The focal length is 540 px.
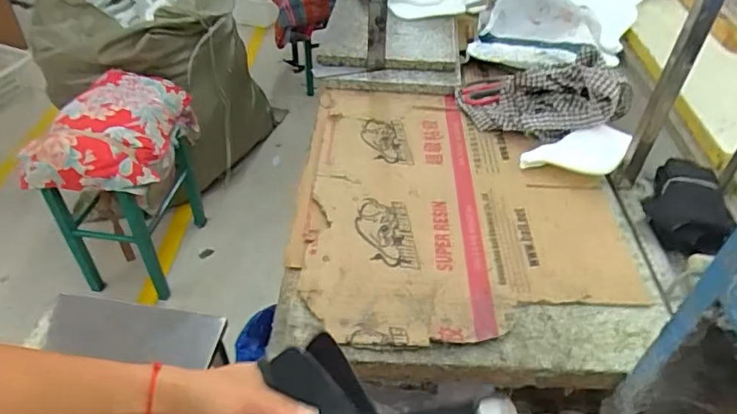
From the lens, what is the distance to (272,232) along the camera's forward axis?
5.756 ft

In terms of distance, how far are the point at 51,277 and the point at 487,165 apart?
1.530 m

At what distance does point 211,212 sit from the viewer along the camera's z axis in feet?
5.961

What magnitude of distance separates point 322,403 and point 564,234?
52.7 cm

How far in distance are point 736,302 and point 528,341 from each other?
26.1 centimetres

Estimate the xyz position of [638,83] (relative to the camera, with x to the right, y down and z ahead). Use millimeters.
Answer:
(641, -292, 1281)

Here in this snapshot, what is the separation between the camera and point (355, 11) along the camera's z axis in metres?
1.268

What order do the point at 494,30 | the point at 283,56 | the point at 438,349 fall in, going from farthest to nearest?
the point at 283,56
the point at 494,30
the point at 438,349

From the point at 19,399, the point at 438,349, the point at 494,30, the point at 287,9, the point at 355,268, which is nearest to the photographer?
the point at 19,399

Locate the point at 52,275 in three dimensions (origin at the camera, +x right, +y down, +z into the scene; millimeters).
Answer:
(-1037, 226, 1766)

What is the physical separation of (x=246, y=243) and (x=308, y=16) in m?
0.926

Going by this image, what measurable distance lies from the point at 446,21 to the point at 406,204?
60.7cm

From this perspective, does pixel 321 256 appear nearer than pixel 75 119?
Yes

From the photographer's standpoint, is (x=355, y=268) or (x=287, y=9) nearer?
(x=355, y=268)

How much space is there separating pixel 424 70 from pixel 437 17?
0.776 feet

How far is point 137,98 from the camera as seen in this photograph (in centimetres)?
141.1

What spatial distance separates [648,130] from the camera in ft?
2.842

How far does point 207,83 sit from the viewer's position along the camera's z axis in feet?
5.449

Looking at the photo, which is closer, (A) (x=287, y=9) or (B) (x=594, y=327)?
(B) (x=594, y=327)

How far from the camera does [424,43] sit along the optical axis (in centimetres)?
116.5

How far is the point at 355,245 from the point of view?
0.780 meters

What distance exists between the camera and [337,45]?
44.90 inches

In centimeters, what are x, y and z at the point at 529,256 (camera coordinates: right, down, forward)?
(23.1, 7.1, 77.2)
